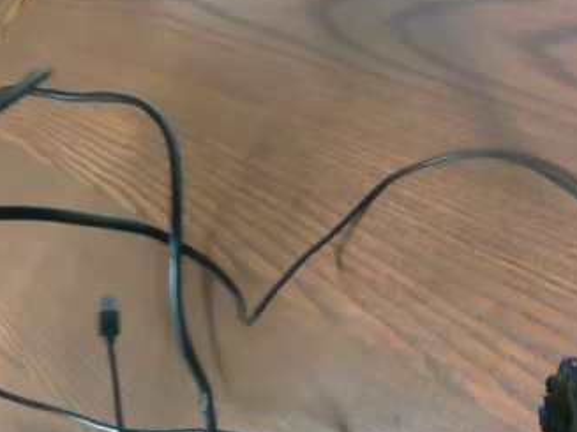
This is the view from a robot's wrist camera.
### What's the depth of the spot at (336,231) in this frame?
438 mm.

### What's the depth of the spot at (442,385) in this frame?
362 mm.

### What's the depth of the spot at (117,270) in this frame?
523 mm.

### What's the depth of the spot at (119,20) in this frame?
685 mm.

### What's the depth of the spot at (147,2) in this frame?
674 mm.

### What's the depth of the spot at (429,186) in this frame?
420 mm.

